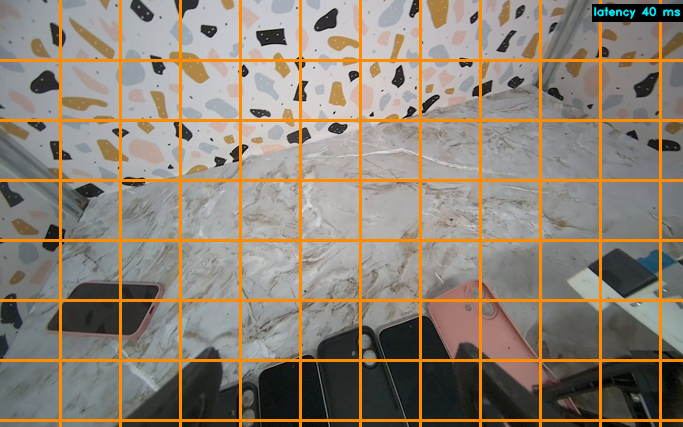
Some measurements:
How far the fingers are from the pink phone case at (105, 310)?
0.435 m

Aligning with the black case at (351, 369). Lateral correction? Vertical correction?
0.020 m to the right / 0.177 m down

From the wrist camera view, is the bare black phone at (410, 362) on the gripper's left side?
Nope

